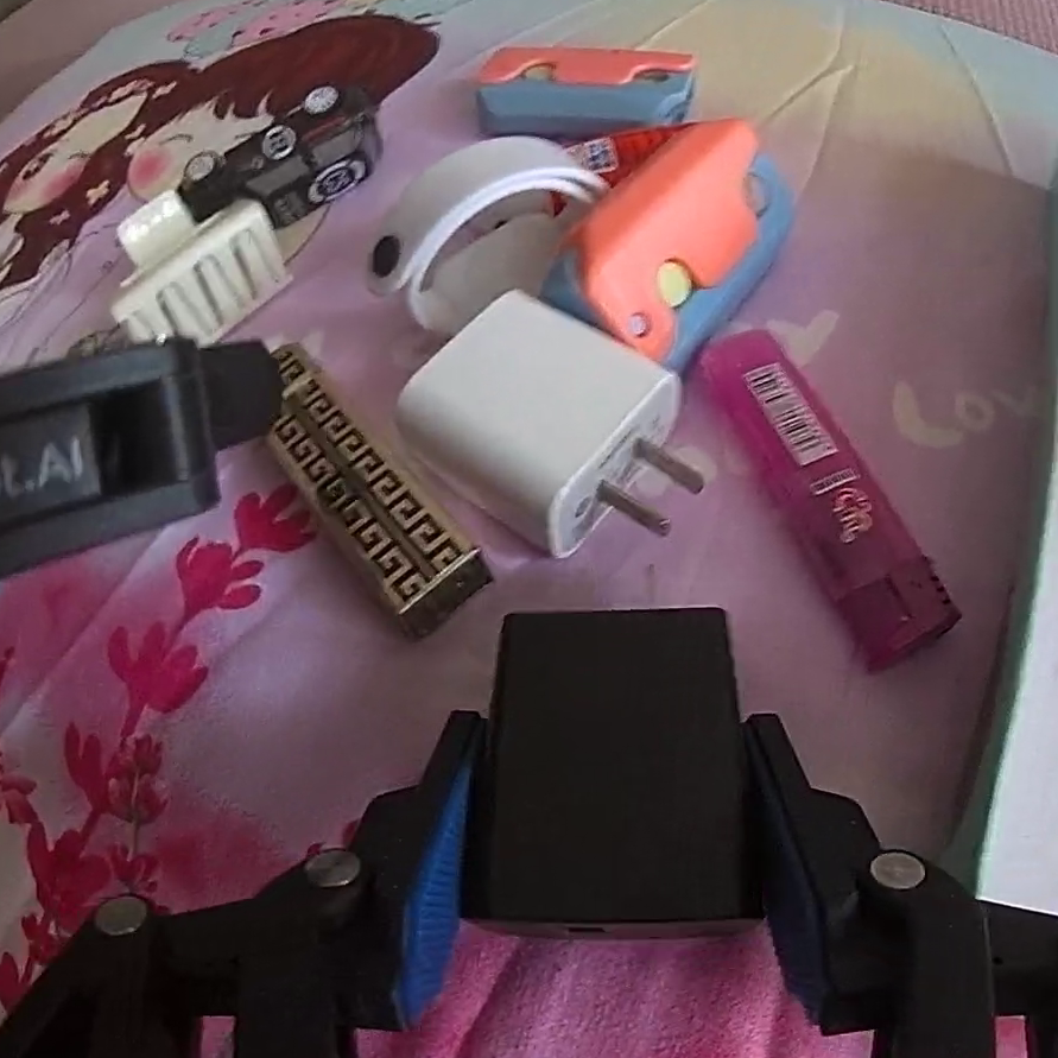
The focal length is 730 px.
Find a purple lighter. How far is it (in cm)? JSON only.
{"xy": [831, 487], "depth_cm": 13.8}
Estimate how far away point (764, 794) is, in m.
0.095
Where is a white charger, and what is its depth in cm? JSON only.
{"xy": [534, 416], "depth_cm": 13.5}
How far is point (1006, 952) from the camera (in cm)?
6.6
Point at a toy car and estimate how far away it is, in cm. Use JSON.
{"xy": [291, 160], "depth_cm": 18.9}
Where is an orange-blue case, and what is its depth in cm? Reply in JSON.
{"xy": [665, 238], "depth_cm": 15.1}
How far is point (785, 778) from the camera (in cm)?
9.5
